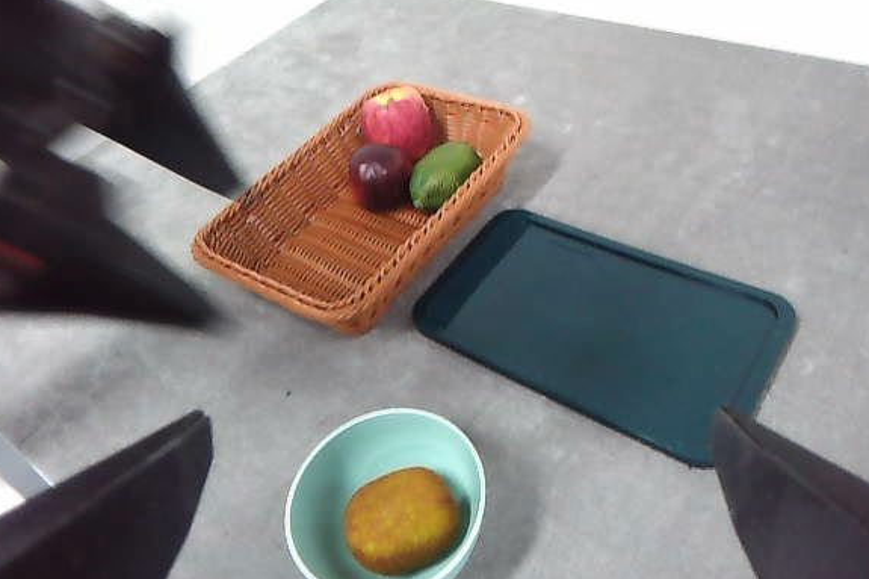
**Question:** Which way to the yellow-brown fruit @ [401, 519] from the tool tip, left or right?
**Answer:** left

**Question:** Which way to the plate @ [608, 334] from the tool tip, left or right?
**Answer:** right

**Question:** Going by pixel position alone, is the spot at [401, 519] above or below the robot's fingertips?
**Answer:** below

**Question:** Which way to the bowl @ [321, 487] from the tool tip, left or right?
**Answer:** left

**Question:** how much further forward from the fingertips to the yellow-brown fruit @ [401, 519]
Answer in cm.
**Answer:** 22.1

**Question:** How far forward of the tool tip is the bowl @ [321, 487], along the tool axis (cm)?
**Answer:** 25.2

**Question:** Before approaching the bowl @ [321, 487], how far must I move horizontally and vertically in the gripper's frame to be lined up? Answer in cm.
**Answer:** left by 9.0; down by 21.7

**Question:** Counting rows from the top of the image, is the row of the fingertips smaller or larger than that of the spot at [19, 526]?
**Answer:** smaller

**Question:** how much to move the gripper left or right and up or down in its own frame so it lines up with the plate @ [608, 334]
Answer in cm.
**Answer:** right by 11.3; down by 16.7

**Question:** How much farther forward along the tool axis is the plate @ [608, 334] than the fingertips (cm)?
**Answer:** 36.7

